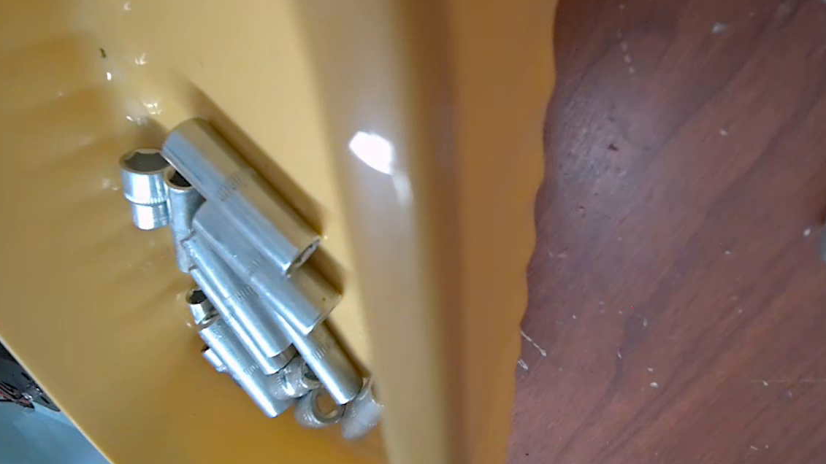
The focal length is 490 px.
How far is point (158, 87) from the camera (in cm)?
15.5
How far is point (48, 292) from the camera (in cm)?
18.7
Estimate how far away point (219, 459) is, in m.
0.234
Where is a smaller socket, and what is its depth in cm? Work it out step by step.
Pixel: (142, 165)
Opposite edges: (144, 149), (144, 230)
Size in the image = 230 - 149 = 81 px
Real size ≈ 3.0 cm
Distance = focal length × real size / size in the image = 490 × 3.0 / 81 = 18.1 cm
